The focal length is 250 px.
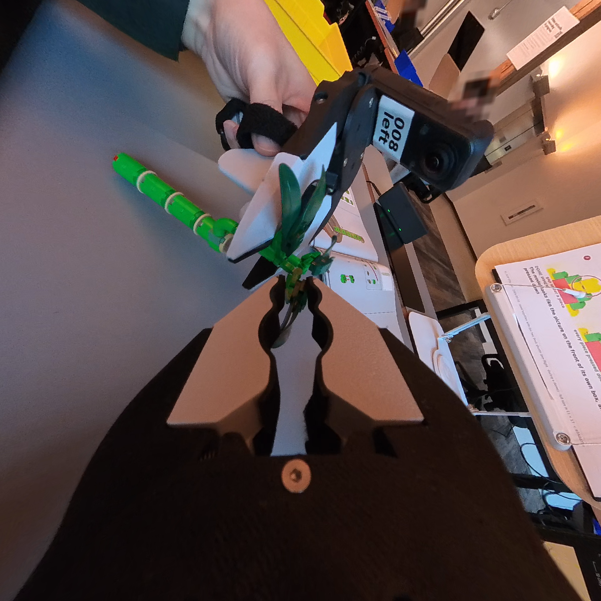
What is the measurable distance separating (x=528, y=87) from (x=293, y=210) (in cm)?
685.5

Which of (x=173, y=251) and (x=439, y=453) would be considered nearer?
(x=439, y=453)

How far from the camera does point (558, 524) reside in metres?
1.22

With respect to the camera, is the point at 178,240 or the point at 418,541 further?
the point at 178,240

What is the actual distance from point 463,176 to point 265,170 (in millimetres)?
135

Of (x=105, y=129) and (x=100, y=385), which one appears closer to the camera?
(x=100, y=385)

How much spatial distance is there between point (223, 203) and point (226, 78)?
96 mm

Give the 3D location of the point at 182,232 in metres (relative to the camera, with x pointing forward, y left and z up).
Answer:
(0.208, 0.097, 0.056)

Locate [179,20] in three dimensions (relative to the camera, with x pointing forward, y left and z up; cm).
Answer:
(17.4, 8.3, 19.3)

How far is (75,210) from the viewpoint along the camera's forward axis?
0.16 metres

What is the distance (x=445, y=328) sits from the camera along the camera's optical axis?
294.6 centimetres

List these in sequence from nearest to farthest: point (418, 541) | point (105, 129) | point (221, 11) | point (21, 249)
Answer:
point (418, 541), point (21, 249), point (221, 11), point (105, 129)

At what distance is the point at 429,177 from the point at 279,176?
0.13 metres

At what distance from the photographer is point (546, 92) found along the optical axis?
4347mm

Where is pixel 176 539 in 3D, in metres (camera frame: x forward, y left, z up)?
(0.042, 0.021, -0.040)

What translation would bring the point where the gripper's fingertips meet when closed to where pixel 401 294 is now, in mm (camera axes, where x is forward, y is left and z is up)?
(334, -197, -2)

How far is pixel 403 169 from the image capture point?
238.2 cm

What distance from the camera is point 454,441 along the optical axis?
6.0 cm

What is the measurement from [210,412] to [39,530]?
12.1 centimetres

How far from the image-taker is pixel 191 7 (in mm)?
170

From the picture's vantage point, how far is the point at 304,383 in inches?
9.44

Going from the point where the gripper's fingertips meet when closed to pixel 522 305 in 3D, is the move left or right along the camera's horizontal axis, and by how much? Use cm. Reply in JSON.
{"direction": "right", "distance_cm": 30.7}

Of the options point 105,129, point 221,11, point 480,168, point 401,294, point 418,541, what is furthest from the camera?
point 480,168

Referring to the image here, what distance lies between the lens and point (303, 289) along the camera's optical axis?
0.451 feet

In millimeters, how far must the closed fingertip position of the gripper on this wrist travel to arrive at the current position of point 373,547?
125

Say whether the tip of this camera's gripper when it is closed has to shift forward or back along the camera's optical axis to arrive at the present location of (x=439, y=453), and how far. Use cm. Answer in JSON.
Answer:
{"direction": "back", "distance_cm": 9.6}

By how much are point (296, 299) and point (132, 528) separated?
10.4cm
